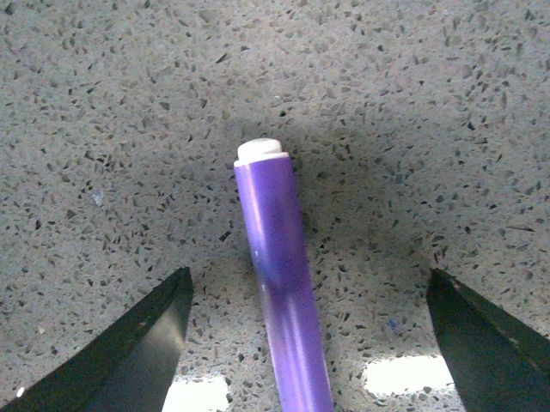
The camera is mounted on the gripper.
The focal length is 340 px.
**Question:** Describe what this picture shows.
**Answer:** A purple, pen-like stick with a white end lies on a speckled grey surface, with two dark, blurry gripper fingers at the lower edges.

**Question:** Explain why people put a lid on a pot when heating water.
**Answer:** A lid keeps heat and steam in, so the water boils sooner.

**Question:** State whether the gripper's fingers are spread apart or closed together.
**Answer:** The fingers are spread apart.

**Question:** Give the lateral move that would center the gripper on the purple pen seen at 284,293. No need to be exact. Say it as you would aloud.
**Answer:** Left: six millimetres.

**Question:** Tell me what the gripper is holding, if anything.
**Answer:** The gripper isn't holding anything.

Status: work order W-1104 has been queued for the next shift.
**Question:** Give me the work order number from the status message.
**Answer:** W-1104

